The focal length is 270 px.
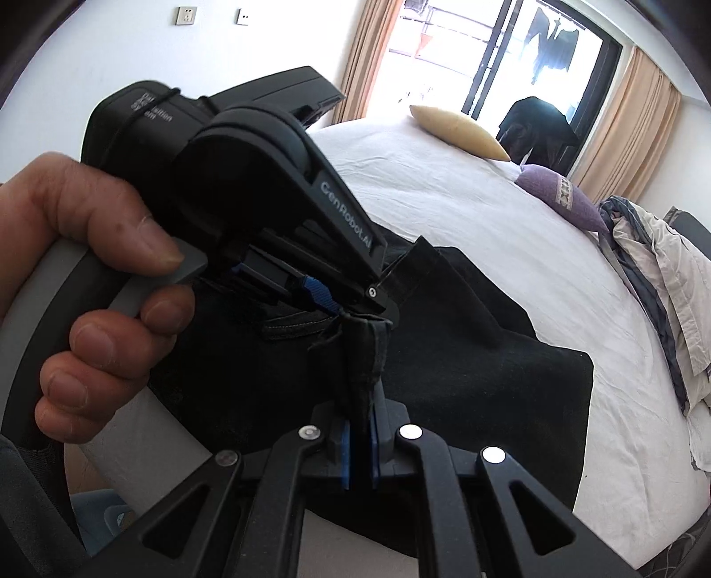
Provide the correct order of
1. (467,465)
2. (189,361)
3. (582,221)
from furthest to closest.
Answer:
(582,221), (189,361), (467,465)

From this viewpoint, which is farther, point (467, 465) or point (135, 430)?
point (135, 430)

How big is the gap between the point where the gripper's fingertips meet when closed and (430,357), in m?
0.063

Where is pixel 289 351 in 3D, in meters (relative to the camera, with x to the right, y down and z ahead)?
(-0.040, 0.027, 0.161)

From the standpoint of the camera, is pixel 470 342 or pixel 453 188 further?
pixel 453 188

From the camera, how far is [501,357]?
0.177 metres

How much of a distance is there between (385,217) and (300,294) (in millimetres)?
184

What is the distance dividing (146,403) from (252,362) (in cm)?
7.2

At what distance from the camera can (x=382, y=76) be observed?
1848 mm

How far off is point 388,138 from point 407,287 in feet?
1.742

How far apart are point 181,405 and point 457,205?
0.428m

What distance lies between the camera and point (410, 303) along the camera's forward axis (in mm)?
190

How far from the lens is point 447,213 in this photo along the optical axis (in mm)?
355

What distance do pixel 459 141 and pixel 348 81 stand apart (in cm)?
169.9

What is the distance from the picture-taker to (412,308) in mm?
188

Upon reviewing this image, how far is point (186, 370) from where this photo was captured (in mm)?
135

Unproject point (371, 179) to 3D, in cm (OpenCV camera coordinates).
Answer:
(2.3, -17.9, 35.7)

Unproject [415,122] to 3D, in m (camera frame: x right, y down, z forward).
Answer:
(0.235, -0.717, 0.878)

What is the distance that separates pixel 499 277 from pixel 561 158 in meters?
2.486

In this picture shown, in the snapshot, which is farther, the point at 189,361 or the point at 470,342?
the point at 470,342

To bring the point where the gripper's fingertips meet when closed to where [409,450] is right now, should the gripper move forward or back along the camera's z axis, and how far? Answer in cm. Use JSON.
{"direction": "back", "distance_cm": 5.8}

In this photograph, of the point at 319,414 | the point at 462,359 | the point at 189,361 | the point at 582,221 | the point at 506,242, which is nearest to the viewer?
the point at 319,414

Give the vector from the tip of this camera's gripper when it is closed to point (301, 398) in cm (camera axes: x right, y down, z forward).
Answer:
(-3.1, 1.5, 1.5)

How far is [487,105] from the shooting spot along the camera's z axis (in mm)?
1815

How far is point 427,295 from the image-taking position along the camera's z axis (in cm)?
19.4

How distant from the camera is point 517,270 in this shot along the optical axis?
31.4 centimetres

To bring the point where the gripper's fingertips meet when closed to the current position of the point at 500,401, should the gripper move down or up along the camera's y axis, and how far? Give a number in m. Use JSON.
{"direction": "down", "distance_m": 0.027}
